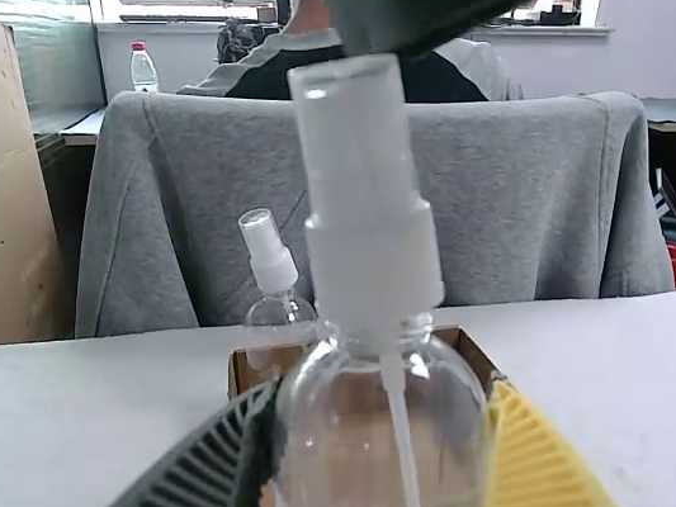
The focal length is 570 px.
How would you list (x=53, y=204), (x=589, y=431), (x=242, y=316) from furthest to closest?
1. (x=53, y=204)
2. (x=242, y=316)
3. (x=589, y=431)

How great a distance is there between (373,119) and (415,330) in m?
0.037

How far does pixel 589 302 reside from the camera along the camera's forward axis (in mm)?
522

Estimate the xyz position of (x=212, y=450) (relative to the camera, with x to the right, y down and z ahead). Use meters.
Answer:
(-0.022, 0.035, 0.100)

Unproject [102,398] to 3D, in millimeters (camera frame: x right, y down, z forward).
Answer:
(-167, 103, 407)

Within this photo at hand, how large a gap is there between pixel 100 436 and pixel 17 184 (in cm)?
71.8

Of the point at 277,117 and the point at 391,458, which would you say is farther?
the point at 277,117

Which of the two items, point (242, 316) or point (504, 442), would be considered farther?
point (242, 316)

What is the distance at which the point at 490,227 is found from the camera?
1.596ft

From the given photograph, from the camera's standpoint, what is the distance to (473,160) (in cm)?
46.0

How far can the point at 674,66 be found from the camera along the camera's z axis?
7.101ft

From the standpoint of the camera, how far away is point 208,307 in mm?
484

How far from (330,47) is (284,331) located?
33.4cm

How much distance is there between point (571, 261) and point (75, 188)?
40.15 inches

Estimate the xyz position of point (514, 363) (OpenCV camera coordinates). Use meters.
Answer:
(0.134, 0.084, 0.432)

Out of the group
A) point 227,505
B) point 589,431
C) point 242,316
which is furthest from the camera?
point 242,316

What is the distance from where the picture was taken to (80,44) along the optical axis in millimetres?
1419

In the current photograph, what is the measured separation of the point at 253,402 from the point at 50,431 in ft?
1.069

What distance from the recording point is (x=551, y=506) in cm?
8.5

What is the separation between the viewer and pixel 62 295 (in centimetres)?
108.3

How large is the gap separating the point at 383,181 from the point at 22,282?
99.4cm

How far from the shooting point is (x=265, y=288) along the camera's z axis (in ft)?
1.015

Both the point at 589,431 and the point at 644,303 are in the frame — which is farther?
the point at 644,303
